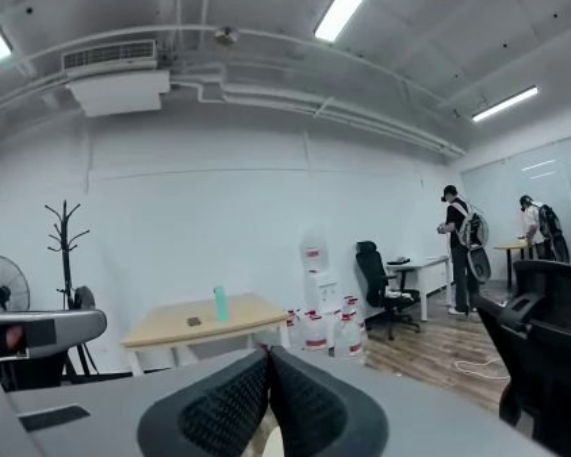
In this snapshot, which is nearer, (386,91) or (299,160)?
(299,160)

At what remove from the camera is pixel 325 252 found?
2.518 metres

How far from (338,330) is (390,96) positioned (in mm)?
4351

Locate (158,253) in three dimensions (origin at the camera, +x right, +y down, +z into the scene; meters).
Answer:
(-1.419, 0.264, 2.057)

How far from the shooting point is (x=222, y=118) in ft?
8.800

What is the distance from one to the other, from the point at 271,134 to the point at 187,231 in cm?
183.5

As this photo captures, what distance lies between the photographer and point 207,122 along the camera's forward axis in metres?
2.581

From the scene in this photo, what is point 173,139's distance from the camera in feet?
7.717

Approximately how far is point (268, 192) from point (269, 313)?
66.90 inches

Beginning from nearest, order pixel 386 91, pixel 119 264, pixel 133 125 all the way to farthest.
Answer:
pixel 119 264 → pixel 133 125 → pixel 386 91

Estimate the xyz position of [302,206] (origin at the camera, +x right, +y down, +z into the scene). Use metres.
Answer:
(0.235, -0.309, 2.869)

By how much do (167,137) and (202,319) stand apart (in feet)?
7.538

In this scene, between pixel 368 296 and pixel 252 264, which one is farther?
pixel 368 296

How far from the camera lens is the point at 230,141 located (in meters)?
2.650

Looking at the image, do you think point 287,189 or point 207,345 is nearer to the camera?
point 207,345

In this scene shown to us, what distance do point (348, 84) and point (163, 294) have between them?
4.338 m

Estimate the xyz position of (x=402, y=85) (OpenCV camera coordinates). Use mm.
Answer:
(2360, -2851, 3517)

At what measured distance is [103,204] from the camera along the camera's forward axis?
1.895 metres

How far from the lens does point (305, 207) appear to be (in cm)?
288.2

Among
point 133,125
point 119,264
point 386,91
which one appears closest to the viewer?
point 119,264

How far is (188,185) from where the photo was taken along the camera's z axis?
2.323 metres

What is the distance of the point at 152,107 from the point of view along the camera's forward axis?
82.47 inches

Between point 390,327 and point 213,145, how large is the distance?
10.980 ft
